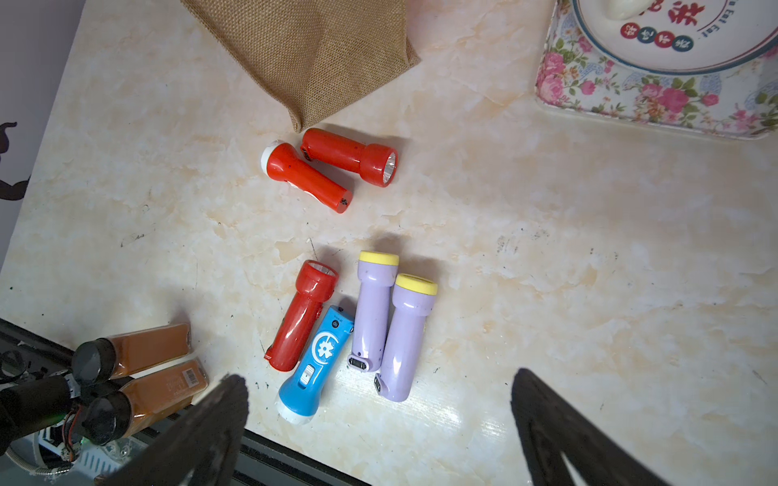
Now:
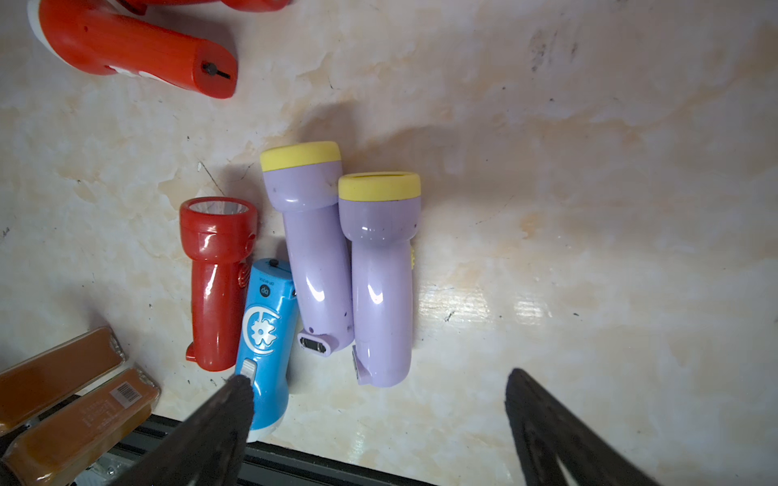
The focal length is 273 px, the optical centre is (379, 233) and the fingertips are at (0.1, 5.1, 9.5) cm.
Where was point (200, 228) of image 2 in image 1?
[314, 277]
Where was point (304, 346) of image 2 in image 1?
[350, 364]
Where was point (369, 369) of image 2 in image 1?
[388, 386]
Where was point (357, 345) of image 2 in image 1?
[382, 371]
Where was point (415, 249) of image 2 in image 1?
[426, 323]
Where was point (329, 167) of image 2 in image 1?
[394, 268]
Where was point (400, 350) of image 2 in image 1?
[408, 378]
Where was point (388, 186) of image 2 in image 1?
[424, 286]
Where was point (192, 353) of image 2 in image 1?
[270, 354]
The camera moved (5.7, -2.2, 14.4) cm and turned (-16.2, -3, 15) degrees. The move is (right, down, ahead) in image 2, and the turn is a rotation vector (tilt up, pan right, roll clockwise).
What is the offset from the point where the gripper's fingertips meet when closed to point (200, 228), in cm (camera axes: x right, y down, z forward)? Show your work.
Same point in image 1: (314, 277)
Lens distortion: small
With the camera's turn undone = (314, 277) rotated by (16.2, 3, -15) degrees = (333, 213)
Shift in x = 333 - 200 = 133 px
Pixels from centre = 333 - 379 = -46 px
Depth = (focal length * move right - pixels from centre * move ahead) / shift = (273 * 5.7 - (-46) * 14.4) / 133 = (1556.1 - (-662.4)) / 133 = 2218.5 / 133 = 16.7 cm
Right of the camera = (x - centre x) * depth / focal length = (200 - 379) * 16.7 / 273 = -10.9 cm
Down from the camera = (y - centre y) * depth / focal length = (228 - 233) * 16.7 / 273 = -0.3 cm
From the fingertips = (right, down, depth) - fingertips = (-10.9, -0.3, 16.7) - (0.1, 5.1, 9.5) = (-11.0, -5.4, 7.2) cm
If I closed now, would that point be between the fingertips? no
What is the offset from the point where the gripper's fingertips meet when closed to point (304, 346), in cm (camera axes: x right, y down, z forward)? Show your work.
Same point in image 1: (350, 364)
Lens distortion: small
With the camera's turn undone = (350, 364) rotated by (16.2, 3, -15) degrees = (388, 280)
Shift in x = 388 - 304 = 84 px
Pixels from centre = 388 - 379 = 9 px
Depth = (focal length * move right - pixels from centre * move ahead) / shift = (273 * 5.7 - 9 * 14.4) / 84 = (1556.1 - 129.6) / 84 = 1426.5 / 84 = 17.0 cm
Right of the camera ~ -4.6 cm
Down from the camera ~ 6.6 cm
From the fingertips = (right, down, depth) - fingertips = (-4.6, 6.6, 17.0) - (0.1, 5.1, 9.5) = (-4.7, 1.5, 7.5) cm
If I closed now, would that point be between the fingertips? no
